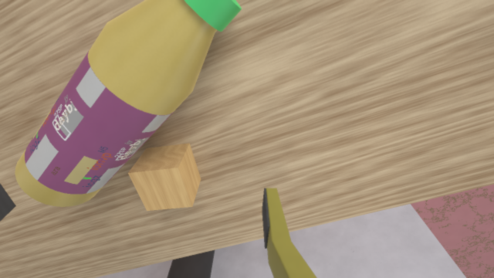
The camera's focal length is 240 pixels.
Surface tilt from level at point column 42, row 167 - 15°
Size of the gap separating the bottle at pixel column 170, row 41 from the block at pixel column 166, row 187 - 5 mm
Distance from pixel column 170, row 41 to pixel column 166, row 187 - 92 mm
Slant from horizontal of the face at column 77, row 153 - 7°
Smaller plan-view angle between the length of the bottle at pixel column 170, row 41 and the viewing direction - 42°
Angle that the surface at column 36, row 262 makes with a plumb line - 90°
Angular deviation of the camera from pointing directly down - 30°
